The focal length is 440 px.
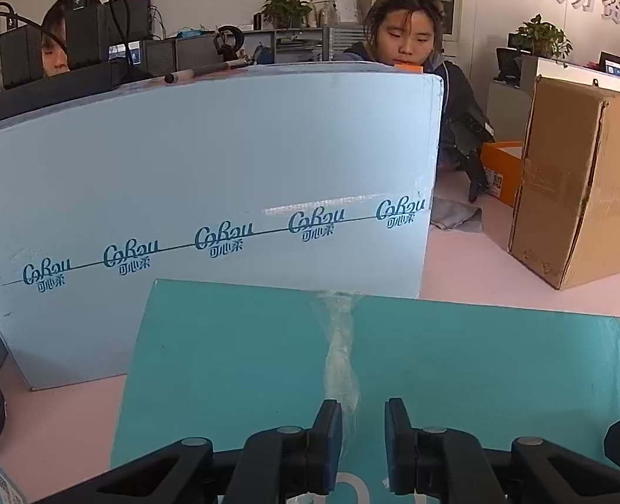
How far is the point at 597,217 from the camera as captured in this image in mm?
491

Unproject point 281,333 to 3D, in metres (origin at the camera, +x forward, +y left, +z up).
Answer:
(0.190, 0.013, -0.035)

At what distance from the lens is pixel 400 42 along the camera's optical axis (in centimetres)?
95.4

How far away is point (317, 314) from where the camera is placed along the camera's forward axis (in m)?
0.19

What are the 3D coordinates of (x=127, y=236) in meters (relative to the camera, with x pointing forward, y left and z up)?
(0.366, 0.161, 0.017)

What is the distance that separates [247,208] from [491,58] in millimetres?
4427

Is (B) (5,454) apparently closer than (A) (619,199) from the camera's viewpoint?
Yes

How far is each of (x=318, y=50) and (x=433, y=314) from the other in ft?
11.93

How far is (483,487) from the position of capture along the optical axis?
6.7cm

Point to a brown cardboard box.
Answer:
(608,183)

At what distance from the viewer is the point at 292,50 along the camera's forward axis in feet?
11.38

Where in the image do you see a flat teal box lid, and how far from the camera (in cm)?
(485, 372), 17.2 cm

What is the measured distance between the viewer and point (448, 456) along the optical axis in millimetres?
82

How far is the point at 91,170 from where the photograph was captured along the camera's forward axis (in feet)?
1.09

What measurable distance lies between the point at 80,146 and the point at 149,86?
82mm

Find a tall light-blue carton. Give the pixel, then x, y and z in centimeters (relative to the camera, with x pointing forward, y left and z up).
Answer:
[191,218], at (37.6, 10.4, 3.1)

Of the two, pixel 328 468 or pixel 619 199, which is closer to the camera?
pixel 328 468

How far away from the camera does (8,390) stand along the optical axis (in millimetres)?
406

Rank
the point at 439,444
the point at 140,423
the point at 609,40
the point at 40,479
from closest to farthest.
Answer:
the point at 439,444 < the point at 140,423 < the point at 40,479 < the point at 609,40

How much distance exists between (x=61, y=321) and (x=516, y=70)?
377.5 centimetres
